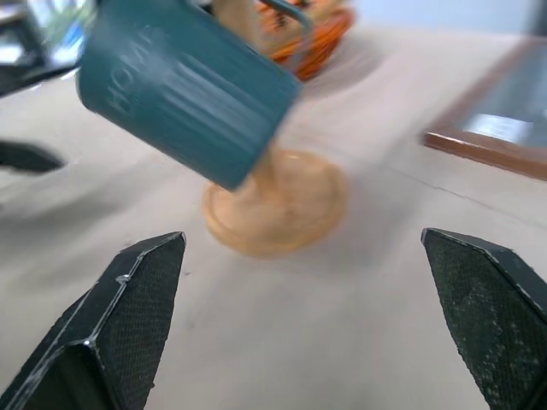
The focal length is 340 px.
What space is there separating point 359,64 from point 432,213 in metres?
0.302

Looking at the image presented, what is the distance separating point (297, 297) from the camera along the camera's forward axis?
210mm

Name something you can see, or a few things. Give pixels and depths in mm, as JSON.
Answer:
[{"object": "mug", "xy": [184, 88], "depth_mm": 150}]

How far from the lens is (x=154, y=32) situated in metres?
0.144

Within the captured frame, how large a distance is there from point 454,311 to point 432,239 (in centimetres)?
2.0

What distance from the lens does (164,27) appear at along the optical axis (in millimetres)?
145

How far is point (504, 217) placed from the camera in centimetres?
22.9

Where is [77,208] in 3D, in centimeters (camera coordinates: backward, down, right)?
(-32.4, 0.4, -18.5)

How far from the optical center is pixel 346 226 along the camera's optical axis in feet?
0.810

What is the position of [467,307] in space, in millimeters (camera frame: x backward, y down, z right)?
(-79, 24, 47)

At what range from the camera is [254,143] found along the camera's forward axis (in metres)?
0.162

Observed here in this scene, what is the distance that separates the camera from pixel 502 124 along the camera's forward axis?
29.1cm

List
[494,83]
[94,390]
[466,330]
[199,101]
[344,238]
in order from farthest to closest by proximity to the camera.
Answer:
[494,83] > [344,238] > [199,101] > [466,330] > [94,390]

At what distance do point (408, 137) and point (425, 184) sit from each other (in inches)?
2.79

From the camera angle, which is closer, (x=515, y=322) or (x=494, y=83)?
(x=515, y=322)

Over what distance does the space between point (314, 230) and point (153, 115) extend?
14.2cm

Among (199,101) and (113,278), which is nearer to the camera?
(113,278)

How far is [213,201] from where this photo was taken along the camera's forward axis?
0.290 metres
